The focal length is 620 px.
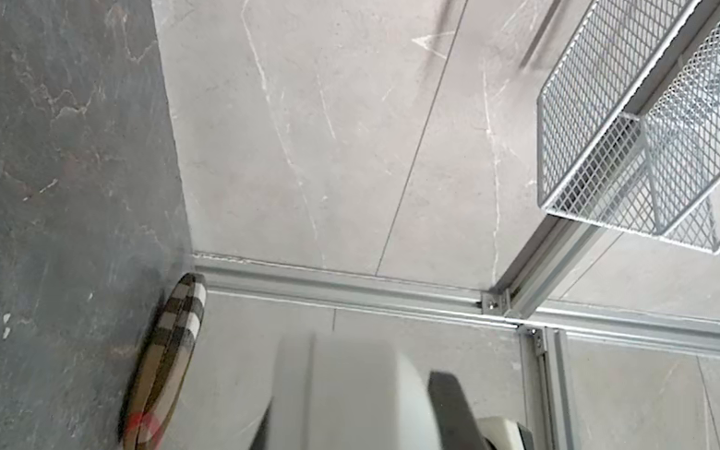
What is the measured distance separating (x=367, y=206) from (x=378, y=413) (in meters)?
0.638

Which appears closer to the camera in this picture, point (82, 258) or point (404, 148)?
point (82, 258)

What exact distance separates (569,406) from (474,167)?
1.223 ft

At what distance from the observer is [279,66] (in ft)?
1.676

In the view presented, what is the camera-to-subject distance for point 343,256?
826 millimetres

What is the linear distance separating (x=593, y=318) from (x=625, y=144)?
0.463 metres

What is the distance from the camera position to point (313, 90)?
53.7cm

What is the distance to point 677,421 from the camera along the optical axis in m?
0.876

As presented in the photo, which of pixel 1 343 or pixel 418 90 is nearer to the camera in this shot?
pixel 1 343

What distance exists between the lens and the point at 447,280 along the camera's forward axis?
86.3cm

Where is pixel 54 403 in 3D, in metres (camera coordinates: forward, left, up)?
(0.385, 0.172, -0.088)

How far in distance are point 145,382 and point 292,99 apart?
0.815 ft

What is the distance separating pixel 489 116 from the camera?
0.550m

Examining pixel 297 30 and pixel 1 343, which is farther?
pixel 297 30

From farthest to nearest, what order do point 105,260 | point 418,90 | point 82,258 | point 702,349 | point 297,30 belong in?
point 702,349, point 418,90, point 297,30, point 105,260, point 82,258

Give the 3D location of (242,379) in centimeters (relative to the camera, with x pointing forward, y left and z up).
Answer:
(83.1, 14.4, -16.6)

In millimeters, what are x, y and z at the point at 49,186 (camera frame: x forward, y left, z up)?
(311, 152, 20)

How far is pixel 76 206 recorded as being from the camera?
351 mm

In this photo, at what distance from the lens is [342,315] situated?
2.866 feet

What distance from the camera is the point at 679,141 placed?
0.441m

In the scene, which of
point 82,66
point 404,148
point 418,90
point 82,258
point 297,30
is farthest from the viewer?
point 404,148

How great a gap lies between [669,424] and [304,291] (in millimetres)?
499

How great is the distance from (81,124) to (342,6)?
0.205 metres
